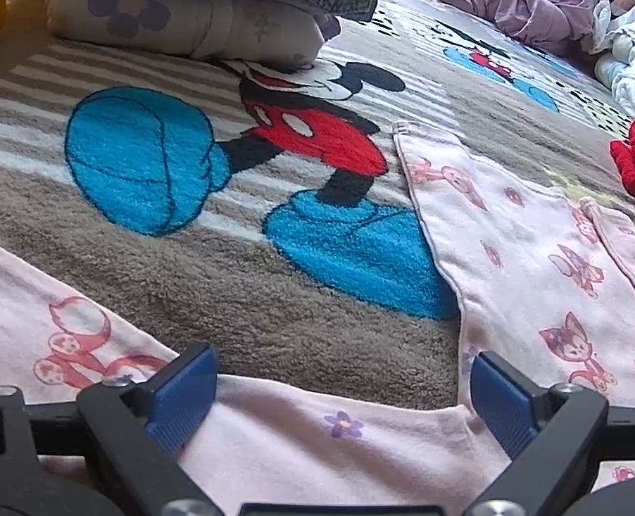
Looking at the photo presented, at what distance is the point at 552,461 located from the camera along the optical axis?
7.1cm

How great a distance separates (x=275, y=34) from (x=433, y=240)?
0.694 ft

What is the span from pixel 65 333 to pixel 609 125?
82.8 centimetres

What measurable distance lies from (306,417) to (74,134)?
0.16 metres

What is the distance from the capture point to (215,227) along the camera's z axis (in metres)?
0.20

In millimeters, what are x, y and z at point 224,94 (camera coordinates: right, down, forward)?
(-57, -98, 304)

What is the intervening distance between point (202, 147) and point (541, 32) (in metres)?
1.26

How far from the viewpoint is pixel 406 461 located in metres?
0.14

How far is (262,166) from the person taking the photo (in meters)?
0.25

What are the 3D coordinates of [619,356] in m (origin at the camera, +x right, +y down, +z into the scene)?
(0.149, 0.051, 0.227)

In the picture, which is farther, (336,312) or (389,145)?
(389,145)

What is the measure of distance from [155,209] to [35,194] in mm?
48

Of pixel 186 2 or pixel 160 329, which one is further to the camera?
pixel 186 2

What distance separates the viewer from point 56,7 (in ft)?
0.91

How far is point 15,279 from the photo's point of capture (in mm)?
144

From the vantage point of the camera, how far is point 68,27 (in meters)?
0.29

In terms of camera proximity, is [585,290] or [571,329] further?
[585,290]

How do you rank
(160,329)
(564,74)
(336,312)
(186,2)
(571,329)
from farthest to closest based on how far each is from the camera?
(564,74) > (186,2) > (571,329) > (336,312) > (160,329)

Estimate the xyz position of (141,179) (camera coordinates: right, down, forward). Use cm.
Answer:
(-7.3, -3.2, 20.7)

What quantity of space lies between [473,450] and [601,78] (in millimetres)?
1338

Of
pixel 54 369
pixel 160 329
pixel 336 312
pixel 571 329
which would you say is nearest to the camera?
pixel 54 369

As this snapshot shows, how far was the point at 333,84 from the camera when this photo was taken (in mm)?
377

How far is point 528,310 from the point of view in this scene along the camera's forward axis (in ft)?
0.73
